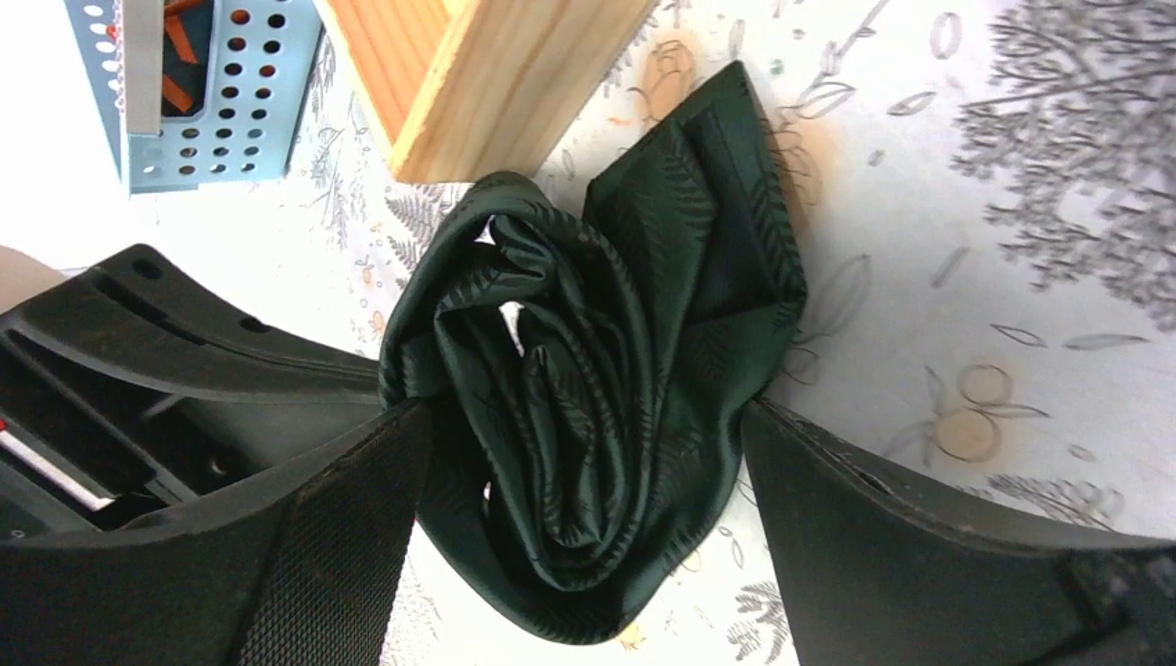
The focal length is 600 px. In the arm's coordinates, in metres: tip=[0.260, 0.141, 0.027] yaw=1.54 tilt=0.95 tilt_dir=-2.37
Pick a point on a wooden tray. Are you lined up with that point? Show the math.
Wooden tray: pixel (501, 83)
Going straight down, the gripper lands at: (590, 413)
Gap right in the image ≈ -0.031 m
Gap up in the image ≈ 0.080 m
Image right, in the arm's axes = (cos(yaw), sin(yaw)) = (cos(1.54), sin(1.54)) = (0.031, 1.000)
Image up, in the arm's axes = (-sin(yaw), cos(yaw)) = (-1.000, 0.031)
Move = gap right × image right + gap up × image up = -0.031 × (0.031, 1.000) + 0.080 × (-1.000, 0.031) = (-0.081, -0.029) m
Goal = tip + move = (0.260, 0.141) + (-0.081, -0.029) = (0.179, 0.112) m
Distance to move = √((-0.081)² + (-0.029)²) = 0.086 m
Lined up (within 0.02 m)? 0.086 ≥ 0.02, so no
